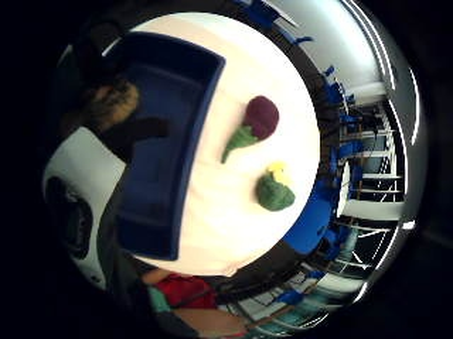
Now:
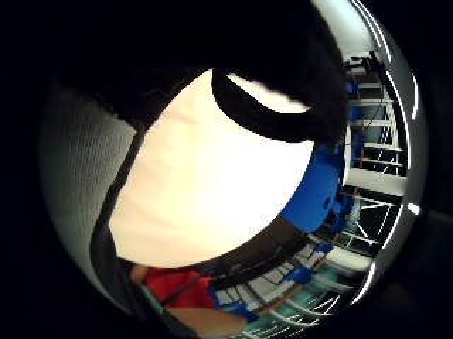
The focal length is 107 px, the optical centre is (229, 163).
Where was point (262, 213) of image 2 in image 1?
[274, 237]
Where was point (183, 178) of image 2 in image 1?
[239, 215]
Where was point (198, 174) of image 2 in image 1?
[248, 213]
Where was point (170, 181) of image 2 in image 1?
[232, 217]
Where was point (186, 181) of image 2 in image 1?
[240, 217]
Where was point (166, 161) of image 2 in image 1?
[232, 205]
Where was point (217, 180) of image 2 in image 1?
[256, 216]
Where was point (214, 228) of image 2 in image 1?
[246, 245]
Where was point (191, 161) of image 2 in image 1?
[246, 206]
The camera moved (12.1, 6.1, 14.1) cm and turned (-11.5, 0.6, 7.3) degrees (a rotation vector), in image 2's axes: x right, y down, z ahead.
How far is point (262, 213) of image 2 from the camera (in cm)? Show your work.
Same point in image 1: (274, 237)
Lens distortion: too large to triangulate
Depth ≈ 28.8 cm
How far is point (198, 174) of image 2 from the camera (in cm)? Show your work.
Same point in image 1: (248, 213)
Lens distortion: small
Corrected for the turn = (248, 213) rotated by (11.5, -0.6, -7.3) degrees = (250, 186)
Disparity in x = 250 - 198 = 52 px
Pixels from centre = 250 - 229 = 21 px
Depth = (focal length · move right - pixels from centre · move ahead) / disparity = (107 · 12.1 - 21 · 14.1) / 52 = (1294.7 - 296.1) / 52 = 998.6 / 52 = 19.2 cm
